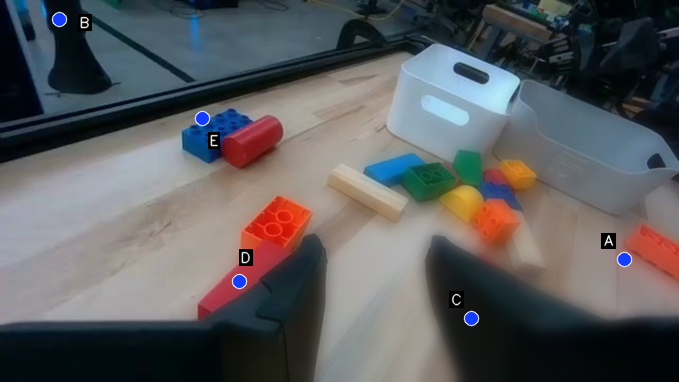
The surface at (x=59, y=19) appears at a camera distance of one hundred seventy-three centimetres.
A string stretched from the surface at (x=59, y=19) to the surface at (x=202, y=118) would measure two hundred four centimetres.
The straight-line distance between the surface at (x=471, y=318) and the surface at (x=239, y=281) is sixteen centimetres.
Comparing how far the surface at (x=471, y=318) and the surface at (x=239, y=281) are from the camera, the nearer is the surface at (x=471, y=318).
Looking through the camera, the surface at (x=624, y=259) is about thirty-seven centimetres away.
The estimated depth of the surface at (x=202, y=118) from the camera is thirty-seven centimetres.
